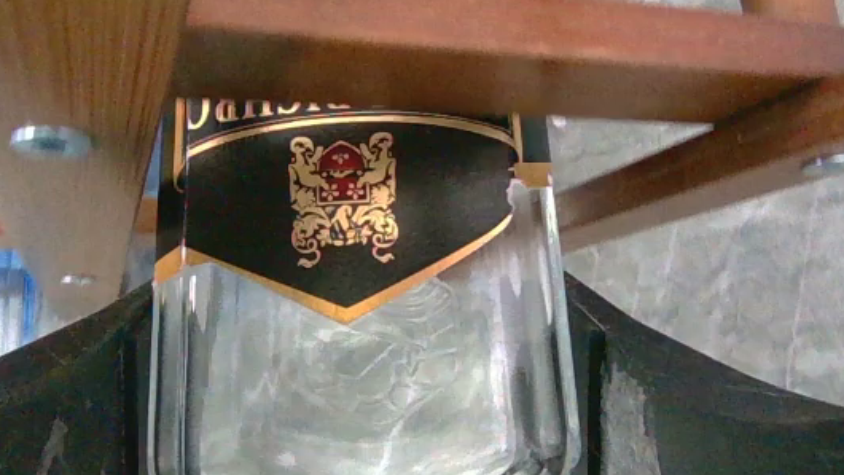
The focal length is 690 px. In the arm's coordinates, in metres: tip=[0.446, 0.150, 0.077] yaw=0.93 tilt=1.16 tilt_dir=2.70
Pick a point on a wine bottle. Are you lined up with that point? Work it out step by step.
Wine bottle: pixel (355, 219)
Where the gripper would land if it went straight down: (379, 284)
Offset right in the picture ≈ 0.019 m, after correcting for the viewing angle (in raw pixels, the point is left of the landing spot)
Offset up in the picture ≈ 0.003 m
Picture right, in the arm's axes = (cos(yaw), sin(yaw)) = (cos(0.93), sin(0.93)) = (0.598, 0.802)
Picture up, in the arm's axes = (-sin(yaw), cos(yaw)) = (-0.802, 0.598)
Move = offset right * picture right + offset up * picture up = 0.019 * (0.598, 0.802) + 0.003 * (-0.802, 0.598) = (0.009, 0.017) m
Target = tip + move = (0.446, 0.150) + (0.009, 0.017) = (0.455, 0.167) m
Distance to move = sqrt(0.009^2 + 0.017^2) = 0.019 m
Lined up (within 0.02 m)? 0.019 < 0.02, so yes
